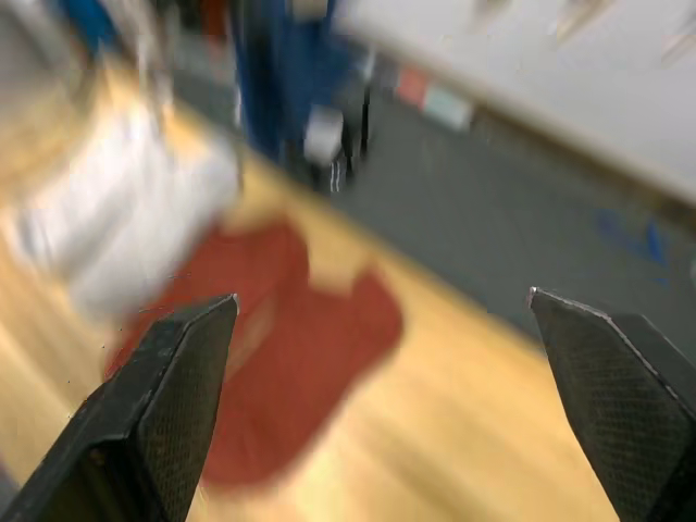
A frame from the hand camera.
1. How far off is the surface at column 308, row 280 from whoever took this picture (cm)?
35.5
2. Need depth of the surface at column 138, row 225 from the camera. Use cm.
38.5
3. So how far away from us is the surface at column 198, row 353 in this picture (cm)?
7.9
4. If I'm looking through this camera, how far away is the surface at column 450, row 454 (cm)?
28.4
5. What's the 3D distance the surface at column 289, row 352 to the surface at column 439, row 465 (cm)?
13.3
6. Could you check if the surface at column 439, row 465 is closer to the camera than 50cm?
yep
